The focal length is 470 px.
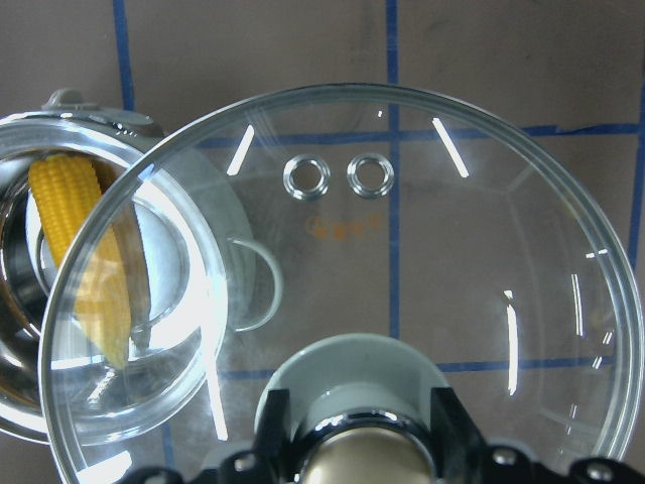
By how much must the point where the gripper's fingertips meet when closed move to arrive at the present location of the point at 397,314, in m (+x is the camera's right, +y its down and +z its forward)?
(0.059, 0.016, 0.310)

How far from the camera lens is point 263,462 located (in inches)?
4.33

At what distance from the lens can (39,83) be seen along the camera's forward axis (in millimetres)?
422

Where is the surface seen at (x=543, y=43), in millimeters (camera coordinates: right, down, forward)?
(195, -177, 420)

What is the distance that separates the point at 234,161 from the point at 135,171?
0.152 feet

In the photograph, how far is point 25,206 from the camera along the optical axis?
0.391 metres

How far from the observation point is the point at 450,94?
1.411 feet

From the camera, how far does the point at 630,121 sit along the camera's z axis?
1.426 ft

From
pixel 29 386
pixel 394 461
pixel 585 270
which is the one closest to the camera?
pixel 394 461

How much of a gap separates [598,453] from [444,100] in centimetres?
16.3

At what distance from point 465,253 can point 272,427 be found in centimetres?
36.0

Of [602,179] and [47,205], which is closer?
[47,205]

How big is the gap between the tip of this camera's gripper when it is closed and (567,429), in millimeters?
119

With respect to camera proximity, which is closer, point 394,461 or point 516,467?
point 516,467

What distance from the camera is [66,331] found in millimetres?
188

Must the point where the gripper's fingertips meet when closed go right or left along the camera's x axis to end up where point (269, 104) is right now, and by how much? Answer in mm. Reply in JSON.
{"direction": "left", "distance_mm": 34}

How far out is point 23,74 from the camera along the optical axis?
1.380 ft

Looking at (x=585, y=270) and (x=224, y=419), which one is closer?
(x=585, y=270)

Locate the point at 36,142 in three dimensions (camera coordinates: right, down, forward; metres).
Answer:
(-0.197, -0.065, 0.313)

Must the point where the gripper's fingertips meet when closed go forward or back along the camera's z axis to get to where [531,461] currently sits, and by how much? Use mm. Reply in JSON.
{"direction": "back", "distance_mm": 51}

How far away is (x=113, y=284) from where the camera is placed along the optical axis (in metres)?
0.200

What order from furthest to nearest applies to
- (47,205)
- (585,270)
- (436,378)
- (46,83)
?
(46,83) > (47,205) > (585,270) > (436,378)

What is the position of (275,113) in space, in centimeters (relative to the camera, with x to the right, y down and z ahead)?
(-2.2, -5.2, 19.2)

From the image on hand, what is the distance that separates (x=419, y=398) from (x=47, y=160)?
0.325 meters

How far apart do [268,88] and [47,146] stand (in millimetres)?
191

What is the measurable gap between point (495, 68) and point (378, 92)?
290 mm

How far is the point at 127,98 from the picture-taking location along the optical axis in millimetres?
426
